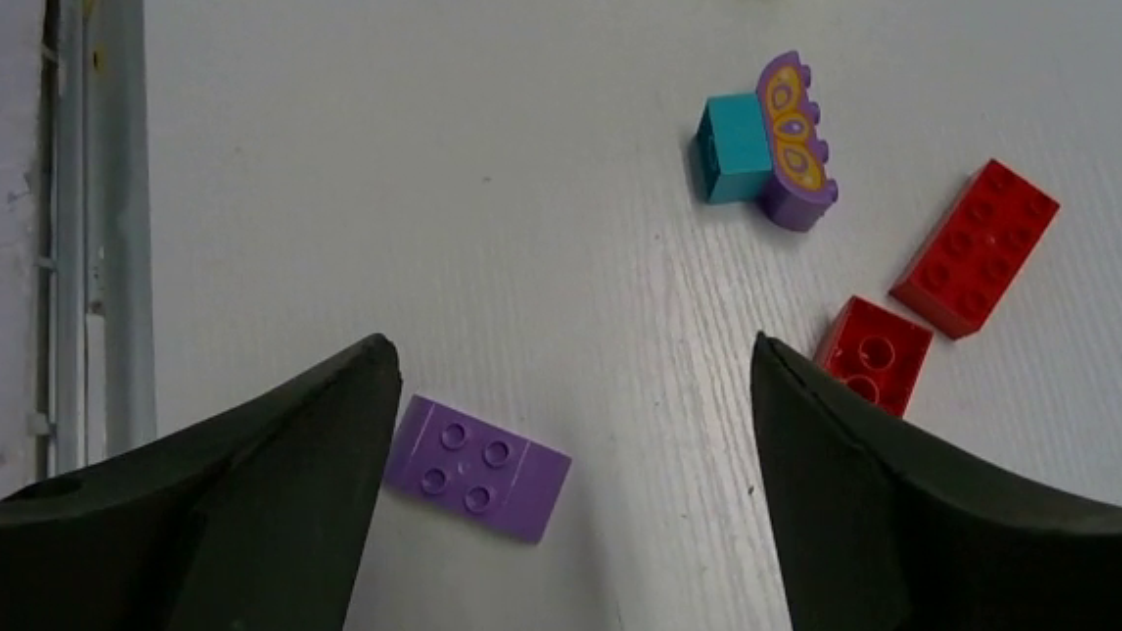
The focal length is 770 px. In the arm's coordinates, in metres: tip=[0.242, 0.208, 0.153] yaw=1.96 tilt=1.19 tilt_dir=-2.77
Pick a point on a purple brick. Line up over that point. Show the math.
Purple brick: pixel (459, 463)
Going straight down, the gripper lands at: (573, 430)
Offset right in the image ≈ -0.039 m
Offset up in the image ≈ -0.013 m
Image right, in the arm's axes = (cos(yaw), sin(yaw)) = (cos(1.96), sin(1.96)) = (-0.379, 0.925)
Image up, in the arm's axes = (-sin(yaw), cos(yaw)) = (-0.925, -0.379)
Move = offset right × image right + offset up × image up = -0.039 × (-0.379, 0.925) + (-0.013) × (-0.925, -0.379) = (0.027, -0.031) m
Goal = tip + move = (0.242, 0.208) + (0.027, -0.031) = (0.269, 0.177) m
Length of the move = √(0.027² + (-0.031)²) = 0.041 m
Lined up already (within 0.02 m)? 0.041 ≥ 0.02, so no
